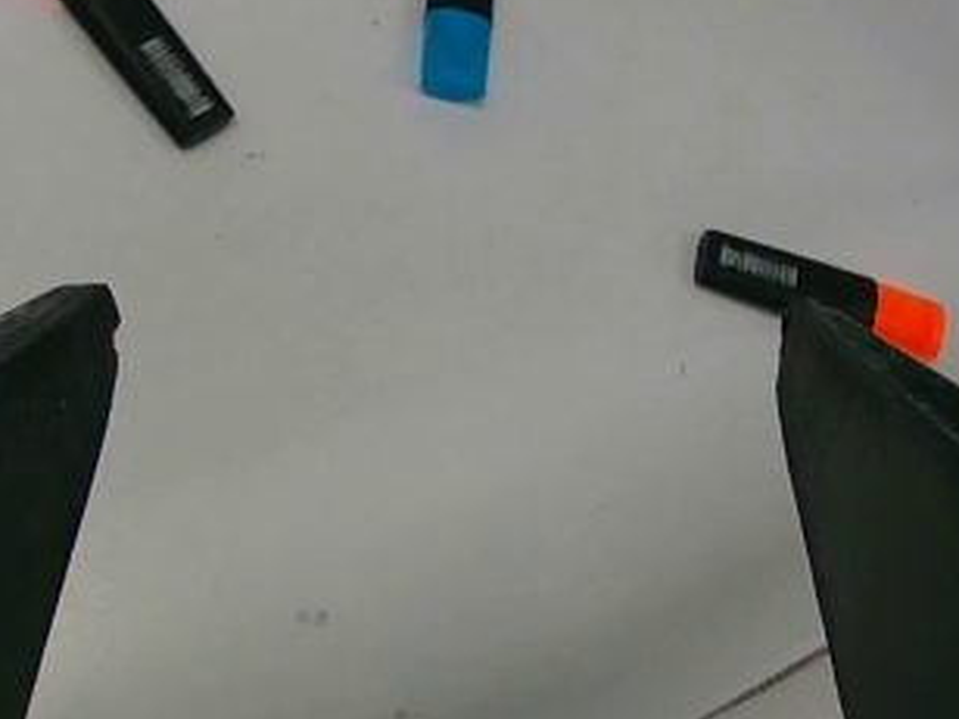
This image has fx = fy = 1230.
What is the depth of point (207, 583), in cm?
37.6
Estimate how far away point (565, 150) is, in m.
0.484
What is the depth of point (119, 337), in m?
0.399
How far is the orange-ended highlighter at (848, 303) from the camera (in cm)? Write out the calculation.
True size ≈ 10.7 cm
Opposite edges: (699, 254), (944, 335)
Size in pixels = √((944 - 699)² + (335 - 254)²) = 258 px
Depth = focal length · true size / size in pixels = 1230 · 10.7 / 258 = 51.0 cm
